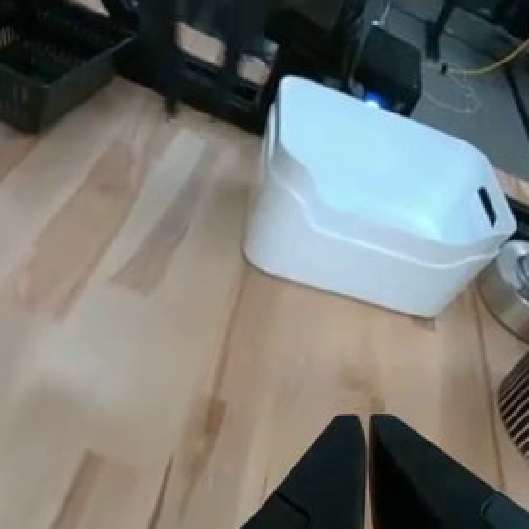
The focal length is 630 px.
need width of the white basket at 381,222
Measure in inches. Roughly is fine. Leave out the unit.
7
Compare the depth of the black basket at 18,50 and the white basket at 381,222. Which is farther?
black basket
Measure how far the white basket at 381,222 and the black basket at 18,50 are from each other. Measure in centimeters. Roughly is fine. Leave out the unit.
38
